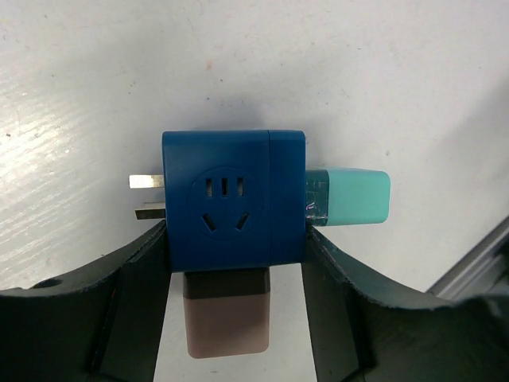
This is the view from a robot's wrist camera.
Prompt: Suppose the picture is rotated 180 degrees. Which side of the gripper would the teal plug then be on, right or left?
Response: Left.

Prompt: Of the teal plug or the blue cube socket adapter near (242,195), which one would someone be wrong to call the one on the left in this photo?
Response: The teal plug.

